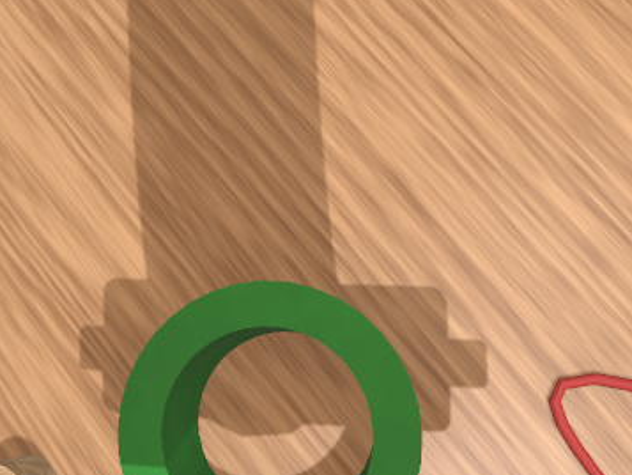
1. distance from camera to the point at [595, 101]?
282 millimeters
2. I need to know: is the point at [227, 121] over 500 millimeters from the camera? Answer yes or no.
No
3. distance camera the point at [231, 233]
287 millimeters
4. Looking at this photo, what's the depth of the point at [128, 238]?
292 millimeters
